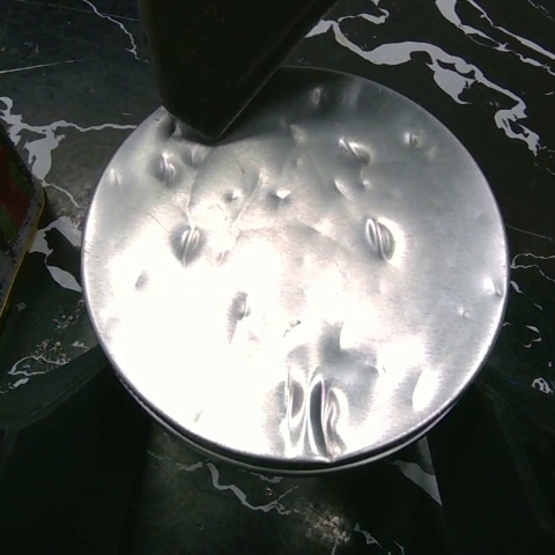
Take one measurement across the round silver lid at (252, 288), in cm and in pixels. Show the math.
Actual size ≈ 7.7 cm
Edge pixels: (98, 338), (497, 210)
Apparent size = sqrt((497 - 98)^2 + (338 - 210)^2) = 419 px
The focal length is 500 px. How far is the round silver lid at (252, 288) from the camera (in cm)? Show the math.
Depth = focal length * actual size / apparent size = 500 * 7.7 / 419 = 9.2 cm
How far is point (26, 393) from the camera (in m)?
0.085
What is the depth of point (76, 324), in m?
0.152
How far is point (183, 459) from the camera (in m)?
0.085
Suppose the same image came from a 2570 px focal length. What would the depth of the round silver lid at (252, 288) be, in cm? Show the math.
Depth = focal length * actual size / apparent size = 2570 * 7.7 / 419 = 47.2 cm
